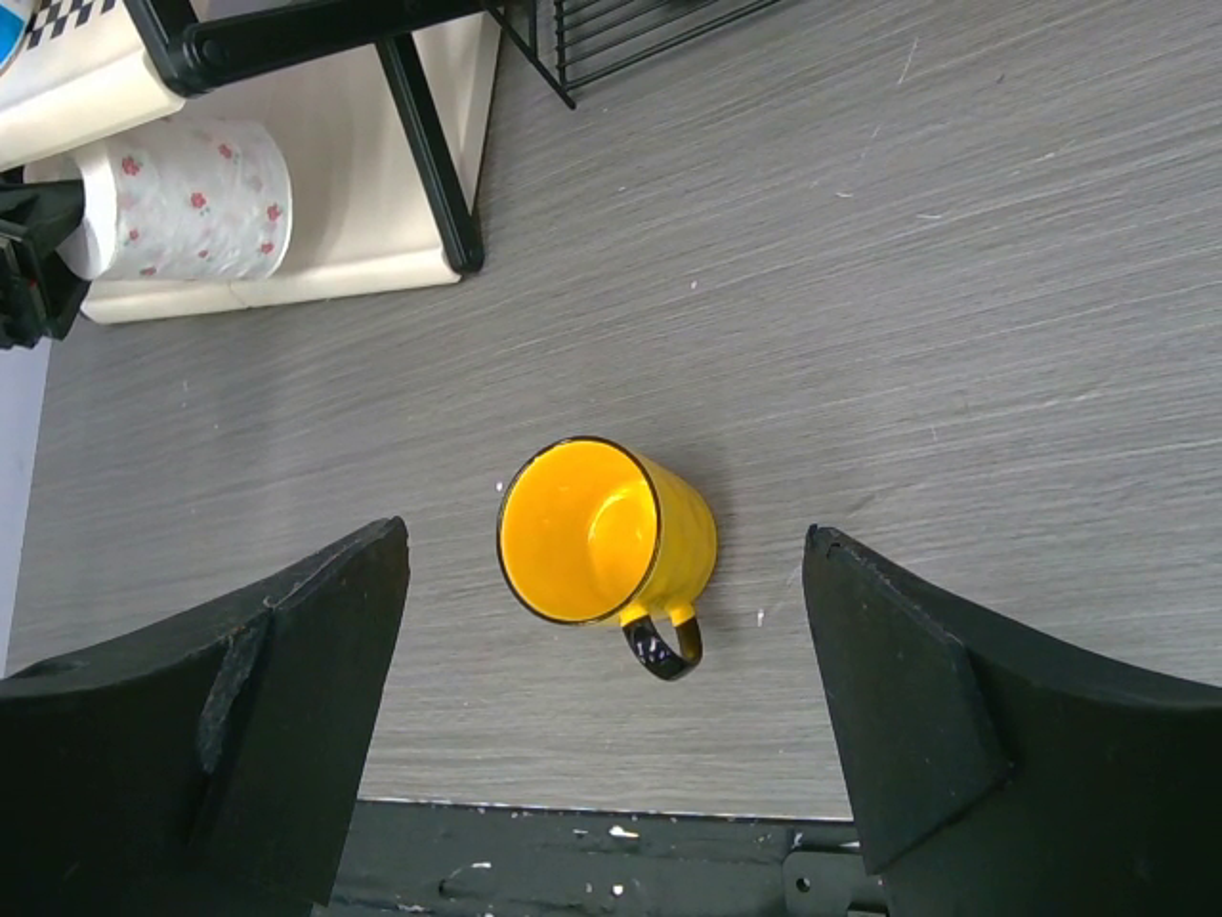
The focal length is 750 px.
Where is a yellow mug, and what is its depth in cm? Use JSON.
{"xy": [604, 535], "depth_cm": 41.9}
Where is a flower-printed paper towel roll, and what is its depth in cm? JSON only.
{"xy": [188, 195], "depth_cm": 46.3}
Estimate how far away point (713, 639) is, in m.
0.393
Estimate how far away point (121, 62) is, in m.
0.338
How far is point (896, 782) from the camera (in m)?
0.101
